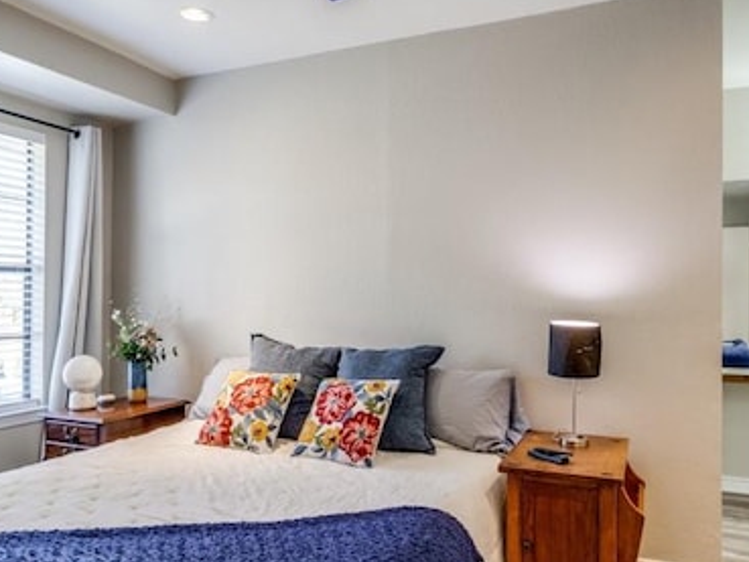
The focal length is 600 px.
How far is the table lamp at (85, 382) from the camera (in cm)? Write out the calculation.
Endpoints: (82, 354), (82, 411)
True size ≈ 33.0 cm
Apparent size = 411 − 354 = 57 px
Depth = focal length × true size ÷ apparent size = 600 × 33.0 ÷ 57 = 347.4 cm
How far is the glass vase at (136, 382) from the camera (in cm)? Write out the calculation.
Endpoints: (137, 361), (137, 403)
True size ≈ 26.3 cm
Apparent size = 403 − 361 = 42 px
Depth = focal length × true size ÷ apparent size = 600 × 26.3 ÷ 42 = 375.7 cm
